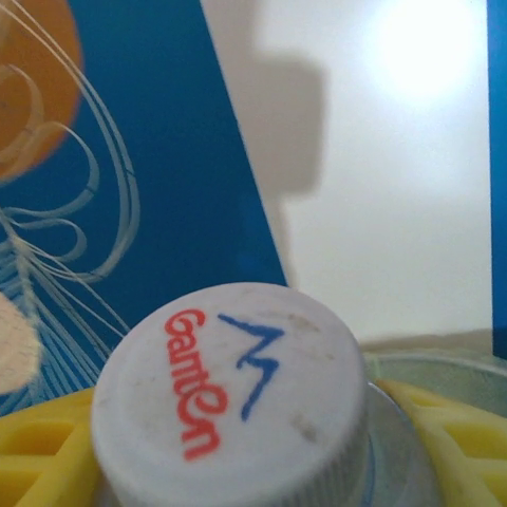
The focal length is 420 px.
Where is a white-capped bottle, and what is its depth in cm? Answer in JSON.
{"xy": [233, 407], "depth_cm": 6.0}
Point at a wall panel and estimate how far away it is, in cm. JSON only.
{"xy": [424, 75], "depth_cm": 19.9}
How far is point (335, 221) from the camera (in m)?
0.24
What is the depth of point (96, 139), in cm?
24.0
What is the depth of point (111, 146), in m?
0.24
